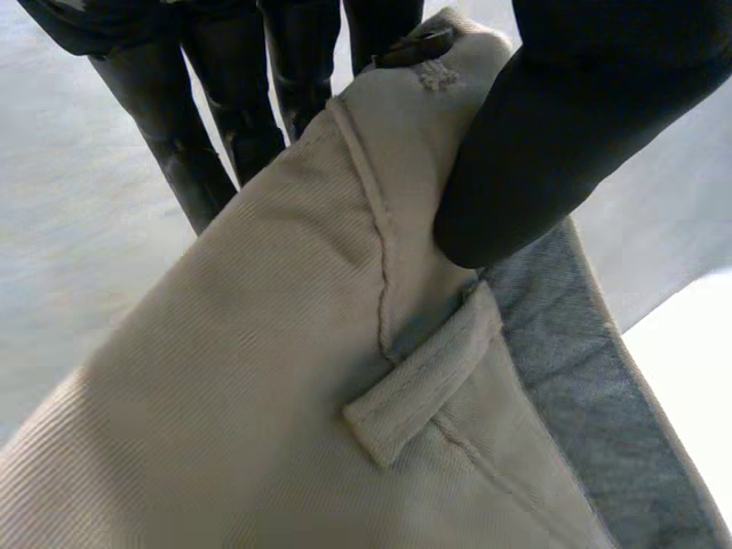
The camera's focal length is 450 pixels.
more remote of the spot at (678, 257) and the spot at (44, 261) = The spot at (678, 257)
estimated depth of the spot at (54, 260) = 53.8 cm
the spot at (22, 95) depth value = 55.4 cm
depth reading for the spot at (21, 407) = 50.3 cm
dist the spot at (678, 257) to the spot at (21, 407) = 105.7 cm
